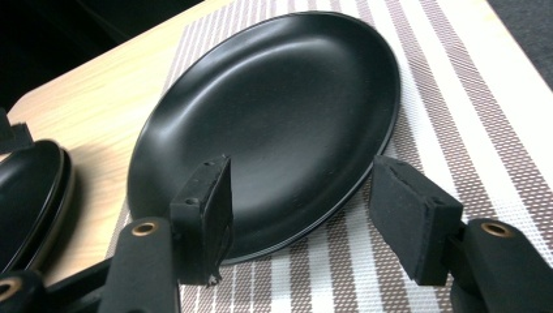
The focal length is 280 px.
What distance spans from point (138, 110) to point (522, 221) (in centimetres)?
35.7

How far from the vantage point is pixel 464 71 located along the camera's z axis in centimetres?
17.5

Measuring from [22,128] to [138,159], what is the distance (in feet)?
0.390

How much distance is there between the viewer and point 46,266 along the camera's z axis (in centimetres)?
25.7

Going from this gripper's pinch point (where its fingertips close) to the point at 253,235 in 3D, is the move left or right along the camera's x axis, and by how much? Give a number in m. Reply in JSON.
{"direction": "left", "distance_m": 0.021}

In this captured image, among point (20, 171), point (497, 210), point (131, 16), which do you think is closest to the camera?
point (497, 210)

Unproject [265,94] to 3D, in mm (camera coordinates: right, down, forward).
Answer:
(-9, -51, 234)

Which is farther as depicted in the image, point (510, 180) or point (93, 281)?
point (510, 180)

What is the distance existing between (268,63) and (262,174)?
0.112 metres

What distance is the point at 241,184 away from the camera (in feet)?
0.642

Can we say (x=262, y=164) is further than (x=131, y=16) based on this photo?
No

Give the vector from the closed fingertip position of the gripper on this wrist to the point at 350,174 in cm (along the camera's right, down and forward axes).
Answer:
(3.1, 0.3, 3.9)

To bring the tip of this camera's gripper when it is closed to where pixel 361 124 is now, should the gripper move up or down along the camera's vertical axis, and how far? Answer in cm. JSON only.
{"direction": "up", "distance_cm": 2.6}

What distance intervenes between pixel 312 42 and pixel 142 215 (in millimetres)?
187

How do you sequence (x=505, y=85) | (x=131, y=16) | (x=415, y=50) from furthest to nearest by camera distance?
1. (x=131, y=16)
2. (x=415, y=50)
3. (x=505, y=85)

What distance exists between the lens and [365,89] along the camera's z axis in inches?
7.20

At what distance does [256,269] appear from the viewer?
0.544 feet

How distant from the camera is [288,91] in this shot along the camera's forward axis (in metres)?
0.223

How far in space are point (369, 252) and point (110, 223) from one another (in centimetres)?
22.1

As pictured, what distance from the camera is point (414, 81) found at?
0.187 metres

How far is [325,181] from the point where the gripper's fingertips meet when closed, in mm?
55

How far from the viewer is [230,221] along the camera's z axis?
0.315 ft

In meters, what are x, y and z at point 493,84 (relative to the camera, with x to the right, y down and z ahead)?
(0.125, -0.042, 0.162)

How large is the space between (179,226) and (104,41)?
190.5 cm

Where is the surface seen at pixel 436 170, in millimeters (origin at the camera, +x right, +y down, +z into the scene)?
(86, 7, 151)

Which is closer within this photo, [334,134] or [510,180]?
[510,180]

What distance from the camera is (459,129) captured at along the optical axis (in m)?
0.157
